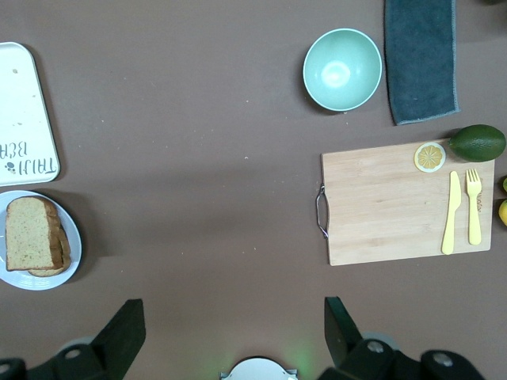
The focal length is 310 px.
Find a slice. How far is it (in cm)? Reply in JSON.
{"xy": [32, 222], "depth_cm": 57.6}
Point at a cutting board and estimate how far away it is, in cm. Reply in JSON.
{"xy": [386, 205], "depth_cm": 61.3}
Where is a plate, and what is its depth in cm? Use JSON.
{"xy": [20, 279], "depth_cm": 64.7}
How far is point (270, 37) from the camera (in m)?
0.553
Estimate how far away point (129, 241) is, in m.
0.653
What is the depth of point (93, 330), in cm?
70.5
